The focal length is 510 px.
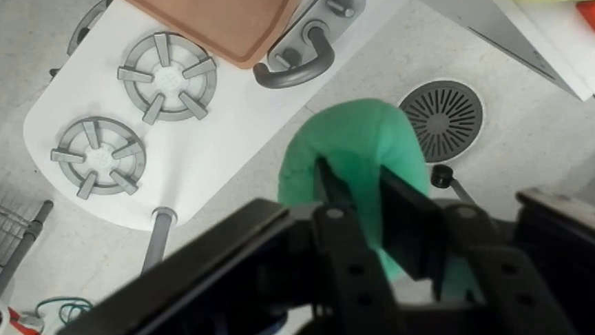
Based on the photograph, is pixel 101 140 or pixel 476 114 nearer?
pixel 101 140

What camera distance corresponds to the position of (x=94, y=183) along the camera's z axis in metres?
0.80

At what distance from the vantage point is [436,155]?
1.30 metres

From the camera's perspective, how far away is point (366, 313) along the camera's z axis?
0.09 metres

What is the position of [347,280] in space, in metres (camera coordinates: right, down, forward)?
(0.009, 0.021, 0.096)

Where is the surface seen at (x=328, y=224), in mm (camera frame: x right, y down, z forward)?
(7, 13, 122)

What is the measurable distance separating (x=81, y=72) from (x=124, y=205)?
0.23 m

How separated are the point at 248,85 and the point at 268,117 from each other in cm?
6.0

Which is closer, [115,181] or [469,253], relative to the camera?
[469,253]

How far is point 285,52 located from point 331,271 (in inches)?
24.64

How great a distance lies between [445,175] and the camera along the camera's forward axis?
50.99 inches

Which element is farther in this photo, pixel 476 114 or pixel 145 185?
pixel 476 114

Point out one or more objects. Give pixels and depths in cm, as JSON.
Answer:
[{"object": "green plushie", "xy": [359, 123], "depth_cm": 17.2}]

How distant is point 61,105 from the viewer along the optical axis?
740mm

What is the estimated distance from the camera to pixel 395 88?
1209 millimetres

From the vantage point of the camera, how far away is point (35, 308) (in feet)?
5.09

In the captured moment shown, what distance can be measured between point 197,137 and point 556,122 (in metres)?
0.95

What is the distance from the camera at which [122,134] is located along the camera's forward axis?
76.1cm
